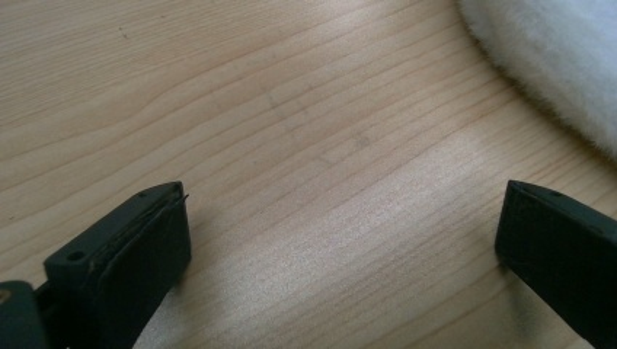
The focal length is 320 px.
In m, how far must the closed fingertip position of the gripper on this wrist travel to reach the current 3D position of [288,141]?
0.03

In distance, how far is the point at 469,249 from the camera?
0.10 meters

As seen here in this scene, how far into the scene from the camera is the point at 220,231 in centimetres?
10.3

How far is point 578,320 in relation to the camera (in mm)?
67

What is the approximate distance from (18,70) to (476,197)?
183mm

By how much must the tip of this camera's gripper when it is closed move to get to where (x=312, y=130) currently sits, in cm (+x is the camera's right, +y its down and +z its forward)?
(-0.9, -2.3, 0.2)

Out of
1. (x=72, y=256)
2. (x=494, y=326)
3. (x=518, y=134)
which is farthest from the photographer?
(x=518, y=134)

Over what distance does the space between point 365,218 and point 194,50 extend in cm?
9.8

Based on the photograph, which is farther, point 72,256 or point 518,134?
point 518,134

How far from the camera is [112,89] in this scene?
0.403 feet

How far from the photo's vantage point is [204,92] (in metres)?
0.12

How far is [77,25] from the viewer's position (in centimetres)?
13.9

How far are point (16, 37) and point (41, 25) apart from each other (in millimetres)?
11

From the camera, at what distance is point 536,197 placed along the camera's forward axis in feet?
0.24

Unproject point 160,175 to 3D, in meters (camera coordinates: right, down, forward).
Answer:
(-0.050, 0.000, 0.108)

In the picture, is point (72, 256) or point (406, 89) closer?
point (72, 256)

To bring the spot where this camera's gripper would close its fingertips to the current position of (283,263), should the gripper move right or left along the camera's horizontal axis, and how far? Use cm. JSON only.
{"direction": "left", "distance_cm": 1.8}

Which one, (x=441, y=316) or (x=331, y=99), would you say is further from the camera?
(x=331, y=99)

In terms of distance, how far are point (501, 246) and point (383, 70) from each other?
0.252 ft

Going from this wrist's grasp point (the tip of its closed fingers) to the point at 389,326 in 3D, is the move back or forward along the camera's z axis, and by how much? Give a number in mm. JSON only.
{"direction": "back", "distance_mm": 19}

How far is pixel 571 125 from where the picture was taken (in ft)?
0.39

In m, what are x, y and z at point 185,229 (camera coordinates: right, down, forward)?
(-0.032, 0.015, 0.084)

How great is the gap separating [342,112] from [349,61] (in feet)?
0.09

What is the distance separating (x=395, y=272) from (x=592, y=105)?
97 millimetres

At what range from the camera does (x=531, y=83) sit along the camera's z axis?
12.5cm

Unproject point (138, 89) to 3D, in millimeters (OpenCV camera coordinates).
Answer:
(-66, -33, 122)

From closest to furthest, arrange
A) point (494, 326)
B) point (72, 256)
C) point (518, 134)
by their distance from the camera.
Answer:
point (72, 256) < point (494, 326) < point (518, 134)
